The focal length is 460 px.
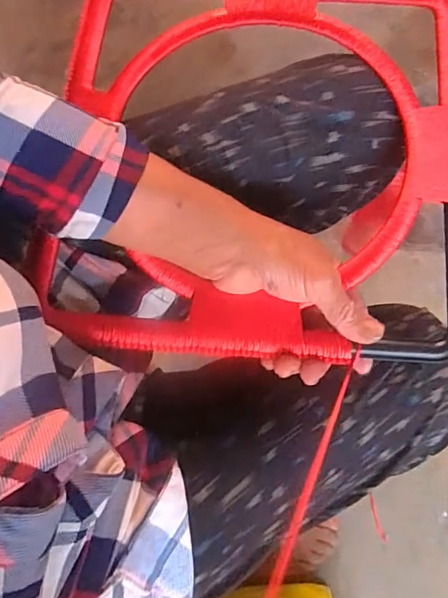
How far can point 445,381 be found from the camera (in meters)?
0.399

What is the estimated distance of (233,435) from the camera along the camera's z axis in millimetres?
369

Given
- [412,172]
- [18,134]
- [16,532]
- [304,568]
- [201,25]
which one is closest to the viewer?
[16,532]

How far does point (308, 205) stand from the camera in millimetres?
397

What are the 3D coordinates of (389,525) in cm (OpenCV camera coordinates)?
(24.9, 32.3, 72.0)

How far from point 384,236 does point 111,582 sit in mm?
294

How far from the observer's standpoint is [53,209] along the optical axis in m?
0.315

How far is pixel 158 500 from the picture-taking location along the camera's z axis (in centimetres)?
34.2

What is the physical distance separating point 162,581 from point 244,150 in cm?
30.5

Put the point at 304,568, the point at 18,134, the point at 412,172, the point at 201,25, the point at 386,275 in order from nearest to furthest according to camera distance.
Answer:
the point at 18,134 → the point at 412,172 → the point at 201,25 → the point at 304,568 → the point at 386,275

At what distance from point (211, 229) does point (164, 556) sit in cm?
21.9

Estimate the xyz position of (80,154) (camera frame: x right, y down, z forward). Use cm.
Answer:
(-9.4, -9.8, 30.3)

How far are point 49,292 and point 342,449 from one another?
252mm

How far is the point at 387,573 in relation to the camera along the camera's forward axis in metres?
0.716

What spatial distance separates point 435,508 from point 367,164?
1.915ft

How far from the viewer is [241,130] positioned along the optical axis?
0.351 metres

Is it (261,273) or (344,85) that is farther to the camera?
(344,85)

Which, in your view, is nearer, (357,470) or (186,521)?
(186,521)

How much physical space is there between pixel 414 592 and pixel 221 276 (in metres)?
0.636

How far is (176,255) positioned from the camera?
1.108ft

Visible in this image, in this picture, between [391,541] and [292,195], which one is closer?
[292,195]

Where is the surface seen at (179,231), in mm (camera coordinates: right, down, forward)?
(-30, -50, 322)

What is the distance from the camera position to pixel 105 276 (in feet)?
1.239
